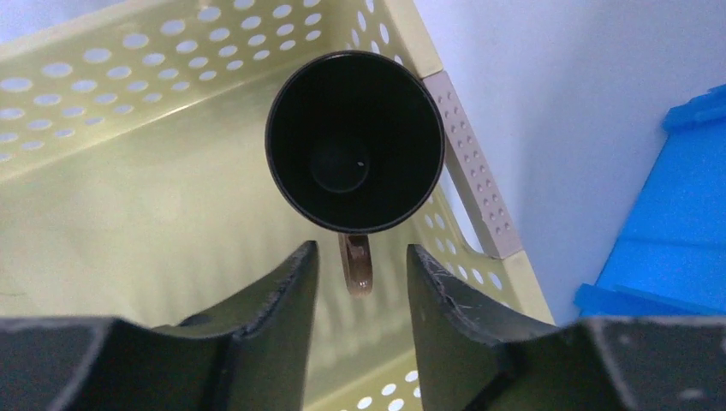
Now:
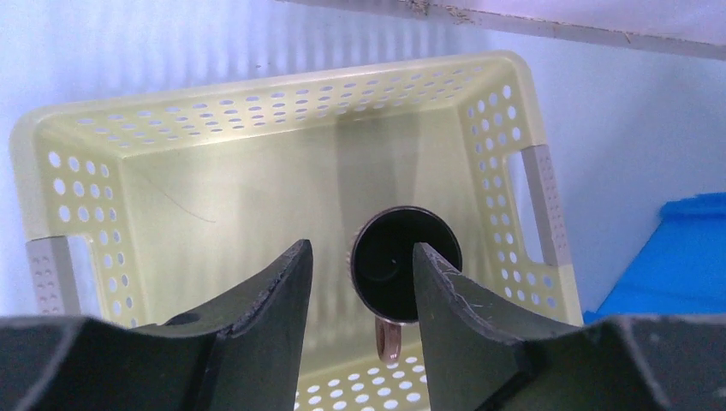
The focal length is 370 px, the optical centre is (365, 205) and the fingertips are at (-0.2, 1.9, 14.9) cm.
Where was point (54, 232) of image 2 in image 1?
out of view
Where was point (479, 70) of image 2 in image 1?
out of view
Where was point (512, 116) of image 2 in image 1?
[386, 38]
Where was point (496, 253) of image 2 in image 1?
[434, 241]
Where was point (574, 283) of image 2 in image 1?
[532, 275]
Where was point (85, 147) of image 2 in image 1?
out of view
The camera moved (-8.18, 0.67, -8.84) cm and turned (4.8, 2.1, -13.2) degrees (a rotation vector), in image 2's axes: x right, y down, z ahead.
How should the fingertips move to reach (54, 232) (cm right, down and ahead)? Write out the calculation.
Same point in image 1: out of view, so can't triangulate
Depth ~ 18.4 cm
Right of the camera ~ -15.7 cm
Down from the camera ~ 1.3 cm
Offset = (right, down, depth) - fingertips = (-15.7, 1.3, 18.4) - (-0.2, 1.9, 14.9) = (-15.5, -0.6, 3.5) cm
Is that point where the fingertips would close? no
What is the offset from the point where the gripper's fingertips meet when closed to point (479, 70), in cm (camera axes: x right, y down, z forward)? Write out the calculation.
Same point in image 1: out of view, so can't triangulate
Depth ~ 24.4 cm
Right of the camera = (x - centre x) * depth / focal length = (479 - 365) * 24.4 / 370 = 7.5 cm
Down from the camera = (y - centre y) * depth / focal length = (70 - 205) * 24.4 / 370 = -8.9 cm
Offset = (right, down, depth) - fingertips = (7.5, -8.9, 24.4) - (-0.2, 1.9, 14.9) = (7.7, -10.8, 9.5) cm
Is that point where the fingertips would close? no
